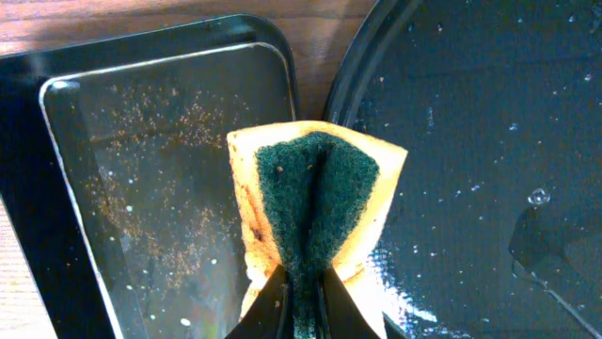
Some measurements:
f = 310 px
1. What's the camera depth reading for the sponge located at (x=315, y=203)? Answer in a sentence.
The distance from the camera to the sponge located at (x=315, y=203) is 8.8 centimetres.
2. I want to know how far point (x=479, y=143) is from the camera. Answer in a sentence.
Relative to the camera, point (x=479, y=143) sits at a depth of 18.6 centimetres.
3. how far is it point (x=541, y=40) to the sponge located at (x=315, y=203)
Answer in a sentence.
The real-world distance between point (x=541, y=40) and the sponge located at (x=315, y=203) is approximately 17.5 centimetres.
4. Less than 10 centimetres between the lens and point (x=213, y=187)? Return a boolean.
False
